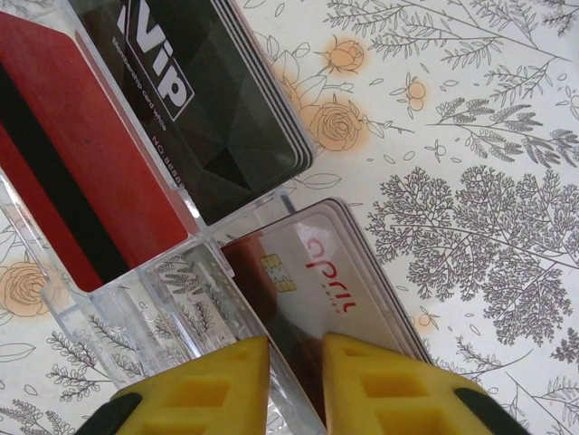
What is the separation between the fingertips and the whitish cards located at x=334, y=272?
2.8cm.
